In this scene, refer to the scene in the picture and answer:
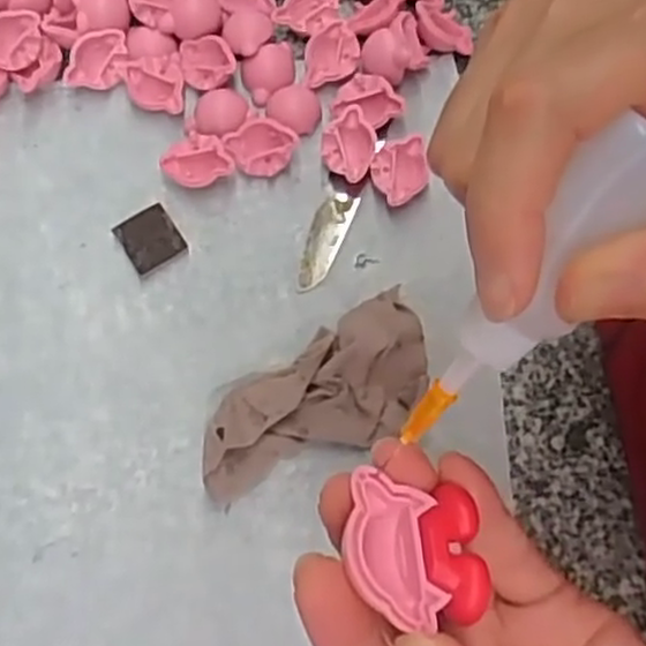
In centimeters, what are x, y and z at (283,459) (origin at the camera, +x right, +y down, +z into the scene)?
(-1.8, 6.1, 38.2)

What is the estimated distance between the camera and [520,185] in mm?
155

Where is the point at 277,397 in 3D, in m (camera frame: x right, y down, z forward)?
(-0.020, 0.032, 0.369)

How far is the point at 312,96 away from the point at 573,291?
0.285 m

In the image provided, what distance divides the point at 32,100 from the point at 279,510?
0.251m

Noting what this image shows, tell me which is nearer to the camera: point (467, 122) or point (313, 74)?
point (467, 122)

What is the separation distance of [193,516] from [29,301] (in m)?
0.133

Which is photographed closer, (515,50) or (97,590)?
(515,50)

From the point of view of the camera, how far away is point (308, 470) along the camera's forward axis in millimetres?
383

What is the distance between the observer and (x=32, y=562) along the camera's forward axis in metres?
0.376

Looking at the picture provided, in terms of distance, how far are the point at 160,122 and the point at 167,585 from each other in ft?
0.739

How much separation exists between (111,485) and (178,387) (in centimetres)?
5.2

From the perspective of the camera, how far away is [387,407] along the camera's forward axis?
0.377 metres

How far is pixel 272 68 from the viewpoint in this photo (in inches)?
16.68

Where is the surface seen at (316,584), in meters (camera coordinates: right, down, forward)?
(-0.001, 0.060, 0.198)

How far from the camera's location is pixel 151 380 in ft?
1.300

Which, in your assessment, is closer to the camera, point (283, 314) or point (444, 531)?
point (444, 531)

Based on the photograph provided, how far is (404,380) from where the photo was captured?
0.381m

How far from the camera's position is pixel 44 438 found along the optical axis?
0.391 metres

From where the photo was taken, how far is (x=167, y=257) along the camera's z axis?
408mm

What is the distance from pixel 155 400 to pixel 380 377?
4.18 inches

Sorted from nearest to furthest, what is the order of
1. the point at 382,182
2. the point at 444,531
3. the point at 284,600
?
the point at 444,531, the point at 284,600, the point at 382,182

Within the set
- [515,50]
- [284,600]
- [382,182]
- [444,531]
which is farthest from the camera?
[382,182]
